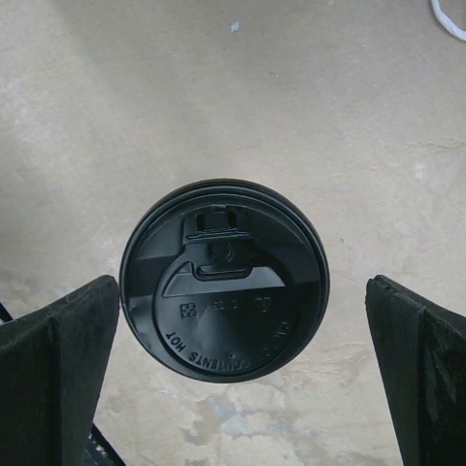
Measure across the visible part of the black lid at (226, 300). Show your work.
True size ≈ 8.4 cm
Endpoints: (213, 181), (235, 380)
Apparent size = sqrt((235 - 213)^2 + (380 - 181)^2) = 200 px
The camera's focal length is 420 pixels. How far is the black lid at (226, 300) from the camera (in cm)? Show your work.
Depth = focal length * true size / apparent size = 420 * 8.4 / 200 = 17.6 cm
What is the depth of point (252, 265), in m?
0.168
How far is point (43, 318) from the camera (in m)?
0.100
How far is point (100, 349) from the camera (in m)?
0.130
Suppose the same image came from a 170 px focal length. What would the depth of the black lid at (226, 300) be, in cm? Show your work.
Depth = focal length * true size / apparent size = 170 * 8.4 / 200 = 7.1 cm
